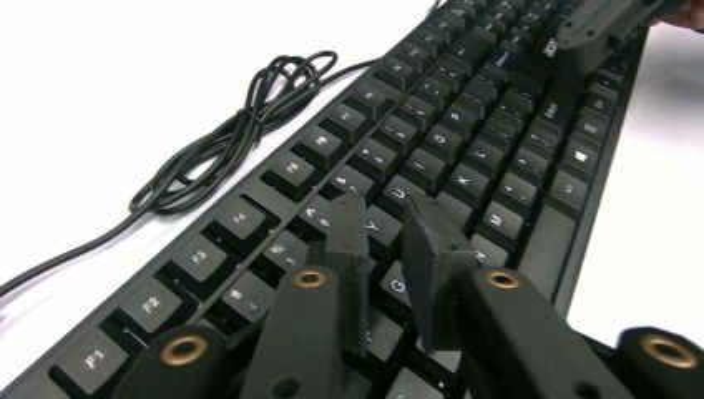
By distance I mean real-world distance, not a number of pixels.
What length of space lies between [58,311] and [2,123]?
108 mm

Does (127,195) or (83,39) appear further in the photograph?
(83,39)

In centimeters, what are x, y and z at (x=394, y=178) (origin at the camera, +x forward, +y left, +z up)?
(14.6, -1.7, 0.8)

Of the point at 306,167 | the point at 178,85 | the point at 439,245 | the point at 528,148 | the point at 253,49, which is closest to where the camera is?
the point at 439,245

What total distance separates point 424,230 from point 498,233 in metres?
0.07

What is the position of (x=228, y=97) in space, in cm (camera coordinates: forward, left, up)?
(19.6, 6.7, 5.6)

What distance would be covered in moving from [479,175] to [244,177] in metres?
0.10

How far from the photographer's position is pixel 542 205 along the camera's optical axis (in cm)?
15.2

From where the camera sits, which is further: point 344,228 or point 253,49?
point 253,49

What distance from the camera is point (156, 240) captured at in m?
0.14

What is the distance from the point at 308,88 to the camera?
0.635ft

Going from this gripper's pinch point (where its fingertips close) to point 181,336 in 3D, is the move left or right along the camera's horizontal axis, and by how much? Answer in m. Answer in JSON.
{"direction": "left", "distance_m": 0.037}

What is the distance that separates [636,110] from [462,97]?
0.426ft

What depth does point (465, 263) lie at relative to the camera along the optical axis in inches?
2.92

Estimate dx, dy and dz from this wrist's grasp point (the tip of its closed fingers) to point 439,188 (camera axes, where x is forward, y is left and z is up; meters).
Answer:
(0.040, -0.027, 0.012)

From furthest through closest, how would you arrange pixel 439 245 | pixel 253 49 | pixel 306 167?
pixel 253 49, pixel 306 167, pixel 439 245

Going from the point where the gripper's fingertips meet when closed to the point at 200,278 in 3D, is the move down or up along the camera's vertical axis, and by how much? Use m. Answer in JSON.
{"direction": "down", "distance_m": 0.018}

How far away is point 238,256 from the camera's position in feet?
0.41

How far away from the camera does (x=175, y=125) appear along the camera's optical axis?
180 millimetres

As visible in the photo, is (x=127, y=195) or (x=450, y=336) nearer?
(x=450, y=336)

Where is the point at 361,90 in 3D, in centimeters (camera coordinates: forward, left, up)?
(17.5, -0.4, 5.3)

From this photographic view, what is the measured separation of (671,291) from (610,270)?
0.085 feet

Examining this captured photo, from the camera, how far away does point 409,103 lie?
17.3 cm

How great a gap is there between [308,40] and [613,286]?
0.21m

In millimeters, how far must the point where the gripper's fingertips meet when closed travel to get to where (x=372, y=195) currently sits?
32

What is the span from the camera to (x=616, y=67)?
221 mm

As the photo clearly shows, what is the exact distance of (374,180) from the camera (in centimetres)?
15.0
